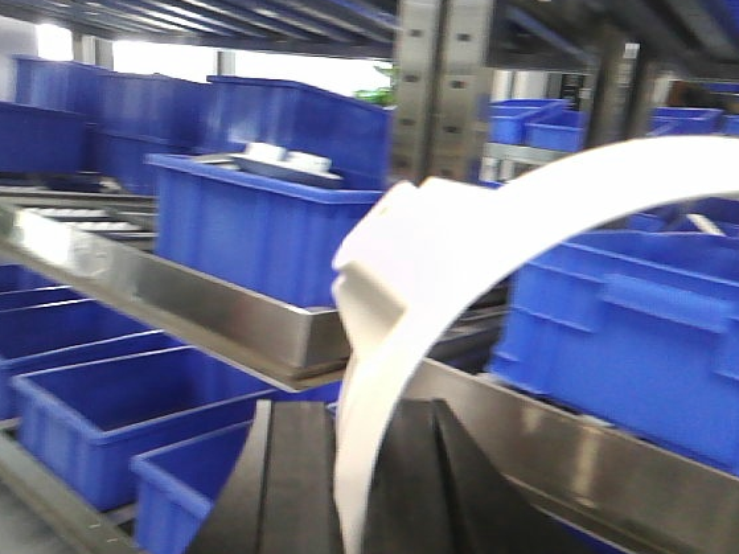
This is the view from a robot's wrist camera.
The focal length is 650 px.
What distance separates the spot at pixel column 697, row 158 from the camera?
A) 4.3 centimeters B) 9.3 centimeters
Answer: B
For this photo, is the white curved plastic PVC pipe at column 435, row 247 or the spot at pixel column 709, row 448 closer to the camera?
A) the white curved plastic PVC pipe at column 435, row 247 B) the spot at pixel column 709, row 448
Answer: A
what depth is the spot at pixel column 714, row 520 at
A) 86.8 centimeters B) 55.7 centimeters C) 135.4 centimeters
Answer: B
Less than 70 centimeters between the lens and the spot at pixel column 169, row 176?
A) Yes B) No
Answer: B
Distance from the white curved plastic PVC pipe at column 435, row 247 to the spot at pixel column 169, row 176?
A) 43.4 centimeters B) 91.5 centimeters
Answer: B
What's the depth of the spot at pixel column 706, row 501 in this frame?
A) 99.0 centimeters B) 55.9 centimeters
Answer: B
